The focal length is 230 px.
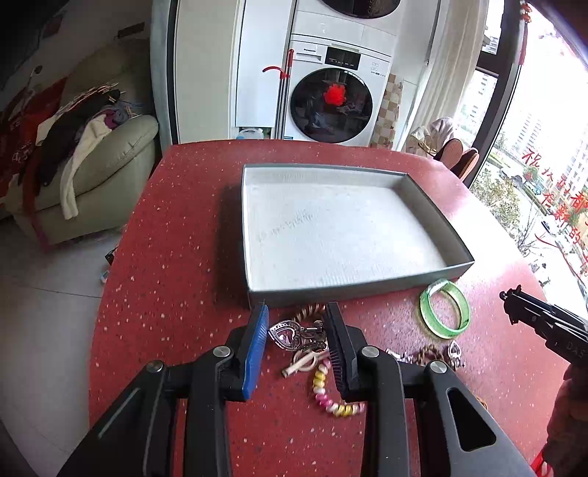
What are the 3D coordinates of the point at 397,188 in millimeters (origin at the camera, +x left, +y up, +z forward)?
(-190, 117, 387)

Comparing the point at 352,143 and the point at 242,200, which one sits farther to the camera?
the point at 352,143

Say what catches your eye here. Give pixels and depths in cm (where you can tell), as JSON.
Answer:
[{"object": "grey tray", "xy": [253, 235], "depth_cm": 26.3}, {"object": "silver heart-shaped charm", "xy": [296, 335]}, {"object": "sofa", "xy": [92, 173]}, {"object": "red speckled table", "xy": [165, 275], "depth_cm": 21.6}, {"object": "washing machine", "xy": [330, 103], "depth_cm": 110.3}, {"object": "green bangle", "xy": [444, 312]}]

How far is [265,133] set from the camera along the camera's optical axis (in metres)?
1.273

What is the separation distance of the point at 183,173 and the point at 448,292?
451mm

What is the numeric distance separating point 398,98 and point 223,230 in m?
1.511

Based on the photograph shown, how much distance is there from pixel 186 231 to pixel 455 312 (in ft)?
1.164

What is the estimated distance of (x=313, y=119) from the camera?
1.178m

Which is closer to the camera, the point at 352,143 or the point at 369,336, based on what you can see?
the point at 369,336

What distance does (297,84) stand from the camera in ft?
3.286

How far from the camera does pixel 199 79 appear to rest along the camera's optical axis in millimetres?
702

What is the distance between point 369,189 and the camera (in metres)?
0.370

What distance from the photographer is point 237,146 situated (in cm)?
43.0

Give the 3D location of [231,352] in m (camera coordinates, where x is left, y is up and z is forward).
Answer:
(0.024, -0.037, 0.075)

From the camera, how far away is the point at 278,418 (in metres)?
0.143

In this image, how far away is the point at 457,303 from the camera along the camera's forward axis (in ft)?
0.771

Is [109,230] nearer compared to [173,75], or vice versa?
[173,75]

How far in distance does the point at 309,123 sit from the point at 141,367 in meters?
1.375
